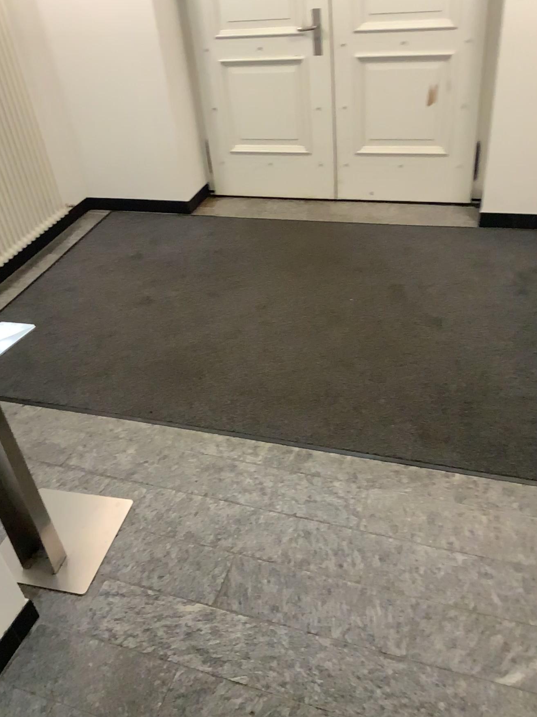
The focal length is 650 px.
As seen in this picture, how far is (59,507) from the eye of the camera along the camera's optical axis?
2411mm

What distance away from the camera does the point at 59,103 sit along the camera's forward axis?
4.14 metres

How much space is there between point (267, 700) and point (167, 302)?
2.23m

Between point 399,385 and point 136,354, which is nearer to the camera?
point 399,385

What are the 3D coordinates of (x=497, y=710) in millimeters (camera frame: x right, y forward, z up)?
(604, 1728, -927)

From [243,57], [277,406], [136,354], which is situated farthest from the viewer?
[243,57]

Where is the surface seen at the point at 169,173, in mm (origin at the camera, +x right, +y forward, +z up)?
(-664, 4365, 1243)

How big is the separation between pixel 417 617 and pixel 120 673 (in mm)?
889

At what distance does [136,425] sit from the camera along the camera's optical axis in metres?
2.76

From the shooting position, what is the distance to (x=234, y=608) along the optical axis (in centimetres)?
204

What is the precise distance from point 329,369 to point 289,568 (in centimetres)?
105

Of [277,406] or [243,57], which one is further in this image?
[243,57]

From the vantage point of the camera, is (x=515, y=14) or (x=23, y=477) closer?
(x=23, y=477)

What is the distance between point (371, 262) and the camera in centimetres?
368

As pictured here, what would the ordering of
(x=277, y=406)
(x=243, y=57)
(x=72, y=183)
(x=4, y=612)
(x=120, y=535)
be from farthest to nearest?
(x=72, y=183), (x=243, y=57), (x=277, y=406), (x=120, y=535), (x=4, y=612)

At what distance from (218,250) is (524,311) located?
1.80 meters

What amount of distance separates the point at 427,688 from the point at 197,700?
0.63 meters

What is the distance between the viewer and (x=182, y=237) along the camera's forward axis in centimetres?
415

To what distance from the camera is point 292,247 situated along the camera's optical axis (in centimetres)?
392

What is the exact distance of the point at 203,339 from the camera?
3.24 m

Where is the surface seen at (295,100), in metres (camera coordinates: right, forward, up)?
(0.17, 4.08, 1.62)

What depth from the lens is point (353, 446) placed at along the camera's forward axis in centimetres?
255

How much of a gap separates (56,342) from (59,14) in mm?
2072
